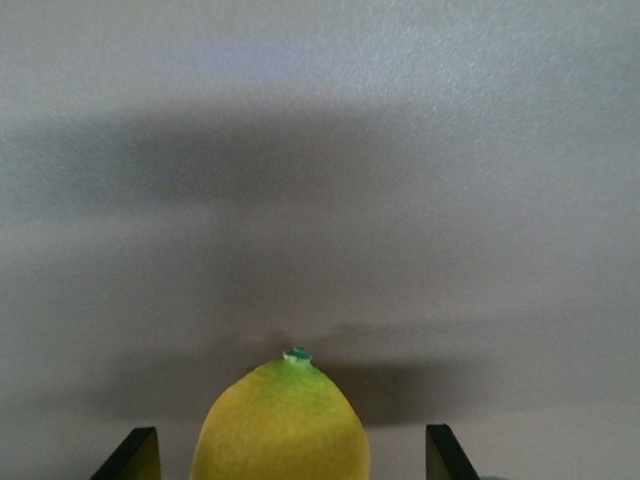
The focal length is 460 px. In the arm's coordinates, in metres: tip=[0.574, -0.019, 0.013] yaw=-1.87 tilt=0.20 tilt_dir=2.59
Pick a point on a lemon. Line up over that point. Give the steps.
Lemon: pixel (277, 462)
Going straight down, the gripper lands at: (293, 432)
Gap right in the image ≈ -0.001 m
Gap up in the image ≈ 0.012 m (measured in the arm's xy plane; from this camera angle, the point appears below the landing spot)
Image right, in the arm's axes = (cos(yaw), sin(yaw)) = (cos(-1.87), sin(-1.87)) = (-0.295, -0.956)
Image up, in the arm's axes = (-sin(yaw), cos(yaw)) = (0.956, -0.295)
Move = gap right * image right + gap up * image up = -0.001 * (-0.295, -0.956) + 0.012 * (0.956, -0.295) = (0.012, -0.003) m
Target = tip + move = (0.574, -0.019) + (0.012, -0.003) = (0.586, -0.022) m
Length of the move = sqrt(0.012^2 + (-0.003)^2) = 0.012 m
Lined up before the move (within 0.02 m)? 0.012 < 0.02, so yes
